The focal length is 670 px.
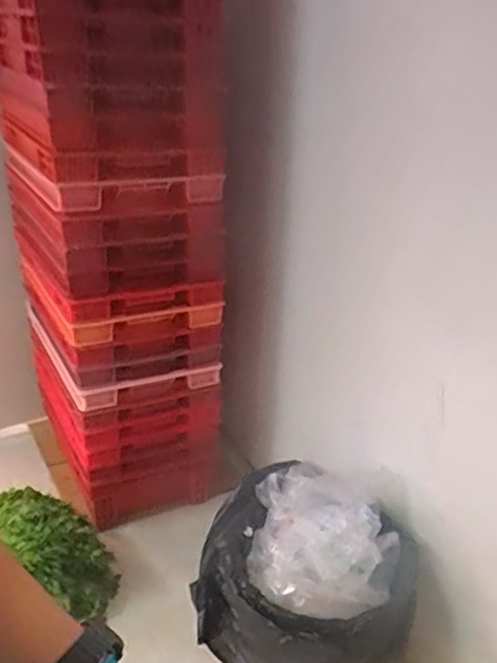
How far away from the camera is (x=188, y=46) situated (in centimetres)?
142.9

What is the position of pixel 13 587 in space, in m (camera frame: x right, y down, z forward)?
(-0.169, 0.184, 0.468)

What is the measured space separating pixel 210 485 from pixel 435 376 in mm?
887

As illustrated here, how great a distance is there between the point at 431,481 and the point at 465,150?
828 millimetres

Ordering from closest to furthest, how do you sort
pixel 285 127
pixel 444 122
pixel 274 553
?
pixel 444 122 < pixel 274 553 < pixel 285 127

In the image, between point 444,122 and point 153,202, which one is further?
point 153,202

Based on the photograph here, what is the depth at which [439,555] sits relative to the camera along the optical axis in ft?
4.610

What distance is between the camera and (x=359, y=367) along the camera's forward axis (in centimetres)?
158.5

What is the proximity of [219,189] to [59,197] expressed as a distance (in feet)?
1.201

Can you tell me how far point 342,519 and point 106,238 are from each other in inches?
31.26

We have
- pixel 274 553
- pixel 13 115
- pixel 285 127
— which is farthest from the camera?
pixel 13 115

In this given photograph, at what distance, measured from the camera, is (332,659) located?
47.33 inches

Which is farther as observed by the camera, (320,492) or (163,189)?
(163,189)

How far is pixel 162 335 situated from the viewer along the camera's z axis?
66.09 inches

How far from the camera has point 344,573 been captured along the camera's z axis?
127.5 centimetres

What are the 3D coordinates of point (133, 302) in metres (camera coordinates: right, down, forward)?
(-0.265, -0.060, 1.595)

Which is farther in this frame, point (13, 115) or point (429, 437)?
point (13, 115)

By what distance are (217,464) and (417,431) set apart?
71.9 cm

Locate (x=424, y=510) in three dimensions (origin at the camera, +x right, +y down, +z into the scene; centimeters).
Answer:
(39.6, 40.0, 144.8)

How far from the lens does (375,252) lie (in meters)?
1.295

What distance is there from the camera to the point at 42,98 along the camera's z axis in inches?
53.84

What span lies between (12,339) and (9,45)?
86.0cm

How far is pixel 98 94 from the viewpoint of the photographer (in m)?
1.420
